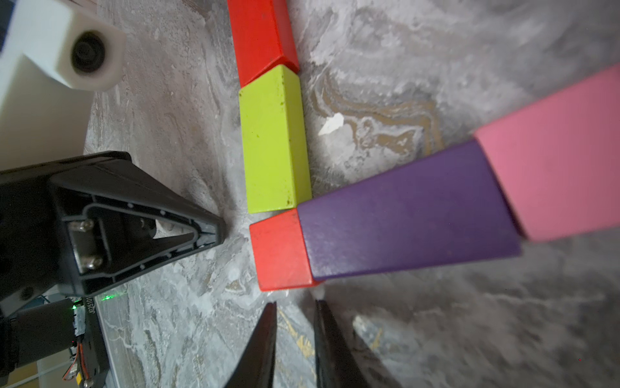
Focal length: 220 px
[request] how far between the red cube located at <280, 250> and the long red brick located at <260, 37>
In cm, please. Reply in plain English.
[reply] About 9.3cm apart.
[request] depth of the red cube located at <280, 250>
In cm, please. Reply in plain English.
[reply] Approximately 9.3cm.
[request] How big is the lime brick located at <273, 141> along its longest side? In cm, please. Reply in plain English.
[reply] I'd say 5.9cm.
